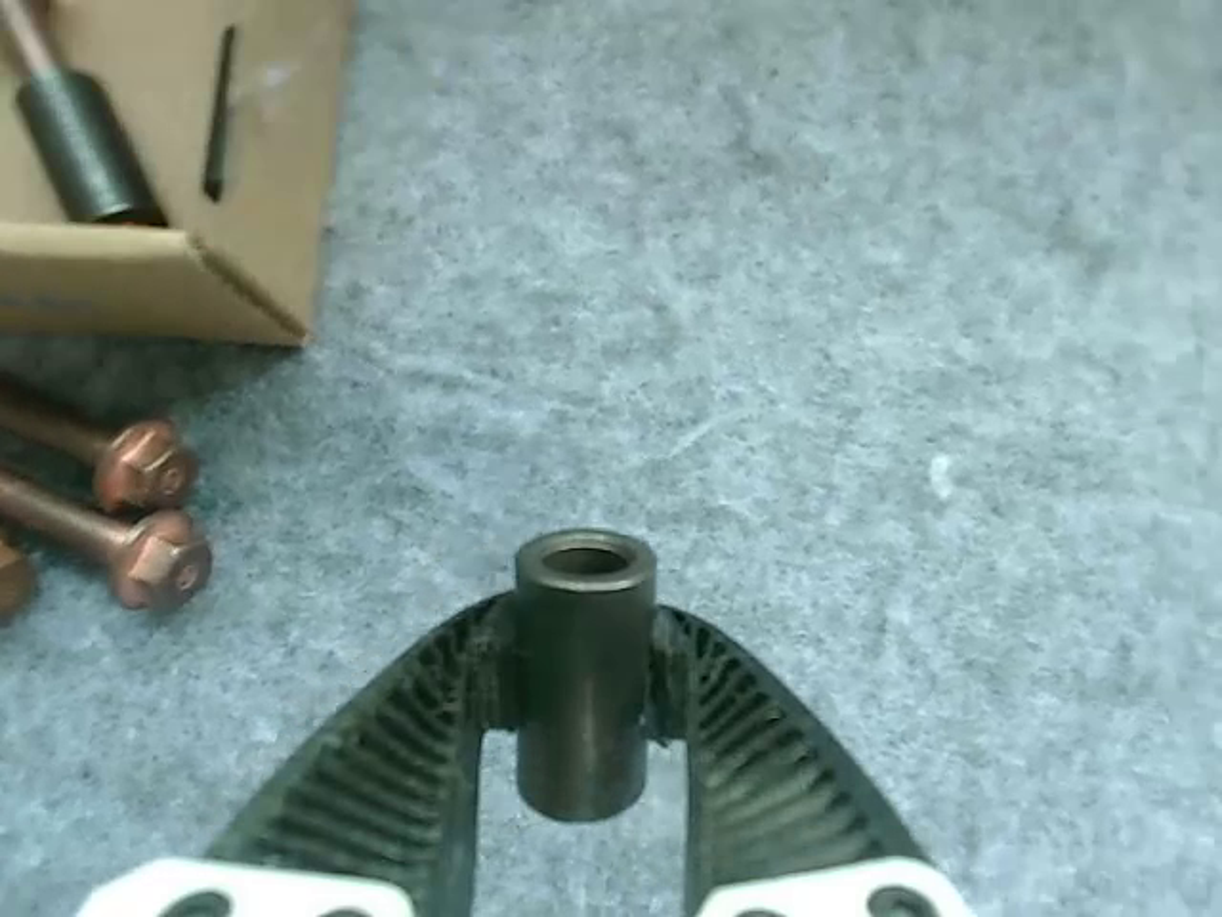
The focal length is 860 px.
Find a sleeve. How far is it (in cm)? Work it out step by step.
Position in the image: (585, 688)
Edges: (585, 530), (585, 820)
Apparent size = 820 - 530 = 290 px
Physical size ≈ 3.8 cm
Depth = focal length * physical size / apparent size = 860 * 3.8 / 290 = 11.3 cm
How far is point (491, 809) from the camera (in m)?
0.172
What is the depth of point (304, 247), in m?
0.175
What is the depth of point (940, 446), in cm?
18.3
